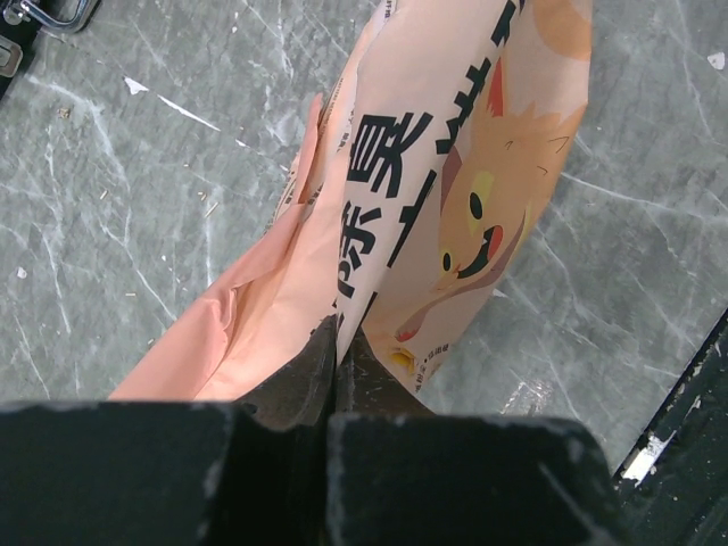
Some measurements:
depth separation the bag at x=455, y=182 to point x=74, y=320	190 mm
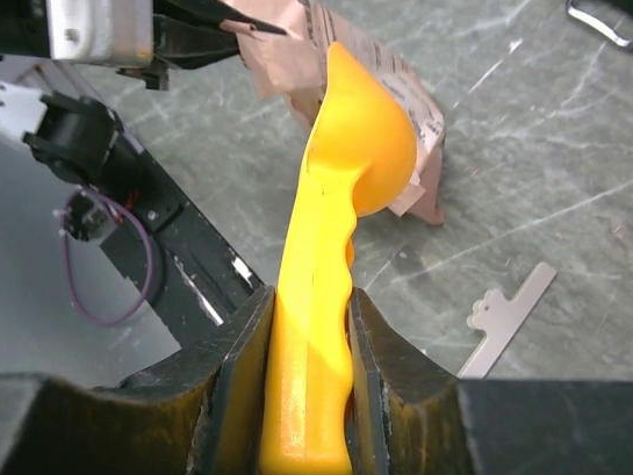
depth separation the yellow scoop at x=337, y=229 to point x=497, y=342	296 mm
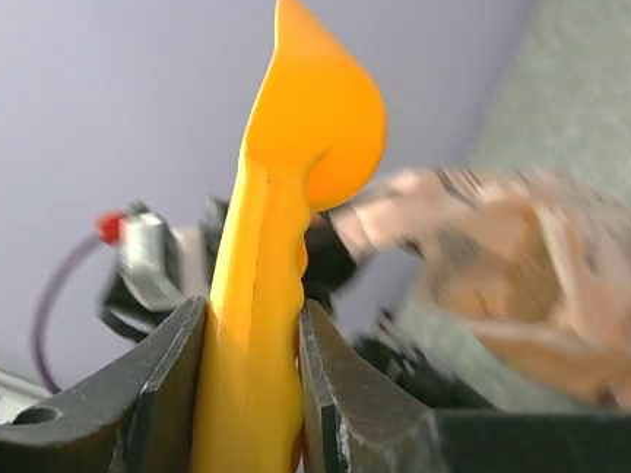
depth separation the scoop at x=278, y=272 to point x=142, y=64	661 mm
